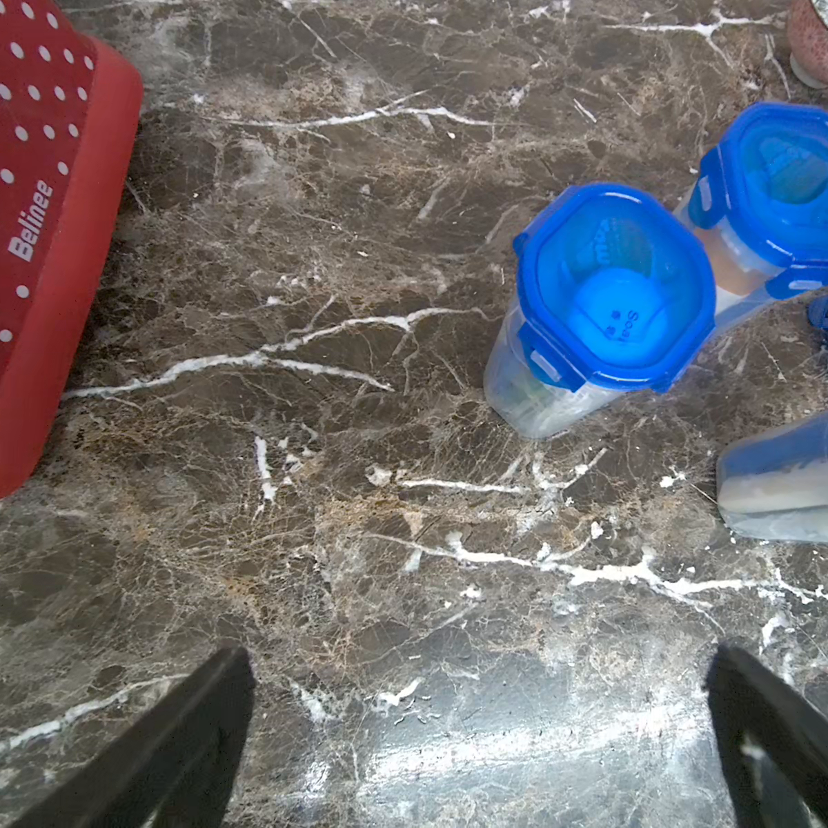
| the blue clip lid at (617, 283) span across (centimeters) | 8.5 |
